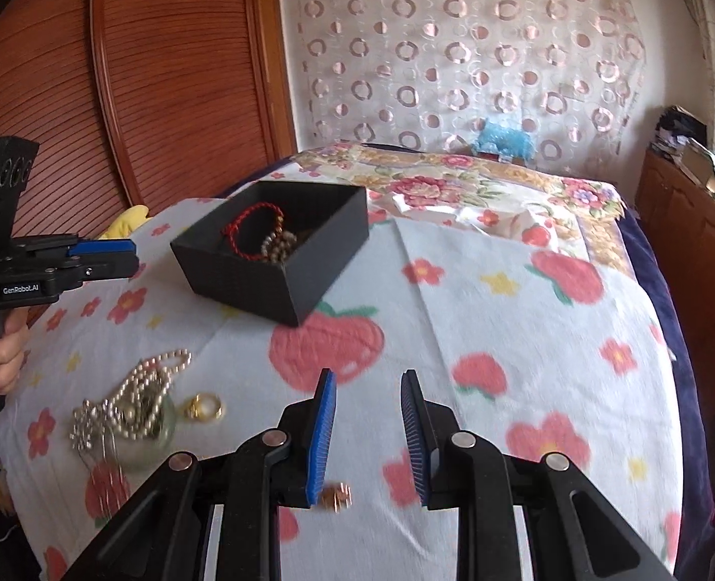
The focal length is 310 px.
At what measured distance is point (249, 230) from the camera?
1.034 ft

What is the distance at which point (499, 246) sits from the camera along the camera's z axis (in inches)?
11.06

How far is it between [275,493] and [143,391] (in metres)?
0.17

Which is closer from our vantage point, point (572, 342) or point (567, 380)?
point (567, 380)

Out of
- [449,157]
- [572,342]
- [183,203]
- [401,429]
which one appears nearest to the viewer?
[401,429]

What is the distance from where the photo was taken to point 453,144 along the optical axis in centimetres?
183.2

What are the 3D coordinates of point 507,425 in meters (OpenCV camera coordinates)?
(0.084, 0.075, 0.149)

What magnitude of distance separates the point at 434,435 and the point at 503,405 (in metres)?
0.11

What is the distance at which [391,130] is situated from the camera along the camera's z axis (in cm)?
193.2

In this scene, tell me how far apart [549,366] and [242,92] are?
136.8 centimetres

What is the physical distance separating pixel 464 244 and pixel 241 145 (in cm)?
117.8

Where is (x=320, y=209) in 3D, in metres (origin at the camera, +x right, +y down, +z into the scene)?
(-0.036, -0.078, 0.294)

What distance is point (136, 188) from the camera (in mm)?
757

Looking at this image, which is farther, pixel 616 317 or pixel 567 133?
pixel 567 133

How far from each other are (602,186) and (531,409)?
129.9 centimetres

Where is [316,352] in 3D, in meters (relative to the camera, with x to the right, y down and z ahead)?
(-0.027, 0.041, 0.205)

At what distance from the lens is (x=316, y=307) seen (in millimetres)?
237

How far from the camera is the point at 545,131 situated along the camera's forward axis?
4.879 ft

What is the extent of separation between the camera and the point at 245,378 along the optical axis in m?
0.19

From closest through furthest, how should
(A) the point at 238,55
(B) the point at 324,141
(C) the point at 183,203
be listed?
(C) the point at 183,203 → (A) the point at 238,55 → (B) the point at 324,141

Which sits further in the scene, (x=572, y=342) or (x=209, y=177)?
(x=209, y=177)

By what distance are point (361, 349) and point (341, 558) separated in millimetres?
131

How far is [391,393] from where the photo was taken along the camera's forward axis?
17.5 centimetres
